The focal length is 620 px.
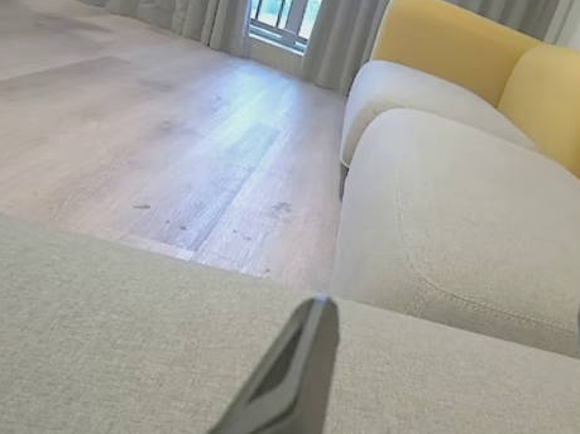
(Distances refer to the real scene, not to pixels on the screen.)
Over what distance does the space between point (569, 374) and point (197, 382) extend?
264 mm

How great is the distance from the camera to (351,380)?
1.077ft

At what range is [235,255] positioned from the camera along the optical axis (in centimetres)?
132.4

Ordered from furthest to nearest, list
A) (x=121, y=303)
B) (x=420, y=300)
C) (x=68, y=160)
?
1. (x=68, y=160)
2. (x=420, y=300)
3. (x=121, y=303)

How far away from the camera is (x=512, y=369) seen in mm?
390

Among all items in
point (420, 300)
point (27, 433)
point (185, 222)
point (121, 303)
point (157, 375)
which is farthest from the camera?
point (185, 222)

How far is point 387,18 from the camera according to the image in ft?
9.146

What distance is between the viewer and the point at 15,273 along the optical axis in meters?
0.370

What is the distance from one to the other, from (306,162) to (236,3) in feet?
5.942

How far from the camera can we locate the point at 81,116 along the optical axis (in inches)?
73.94

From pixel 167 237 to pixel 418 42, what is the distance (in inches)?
71.04

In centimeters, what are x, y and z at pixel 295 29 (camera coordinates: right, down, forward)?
(4.5, -108.8, 379.0)

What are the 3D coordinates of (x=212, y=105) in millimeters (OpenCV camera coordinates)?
(-265, -406, 2447)

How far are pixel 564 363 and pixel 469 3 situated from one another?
11.084ft

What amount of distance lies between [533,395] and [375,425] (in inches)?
4.91

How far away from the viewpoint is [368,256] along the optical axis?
753mm

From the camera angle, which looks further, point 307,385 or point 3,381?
point 3,381

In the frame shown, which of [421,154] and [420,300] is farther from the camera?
[421,154]

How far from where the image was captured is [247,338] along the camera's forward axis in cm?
35.1

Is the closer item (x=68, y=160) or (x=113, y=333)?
(x=113, y=333)

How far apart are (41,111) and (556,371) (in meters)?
1.668

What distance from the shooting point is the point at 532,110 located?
2162 mm

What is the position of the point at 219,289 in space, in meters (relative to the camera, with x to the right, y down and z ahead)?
(-0.043, 0.047, 0.414)
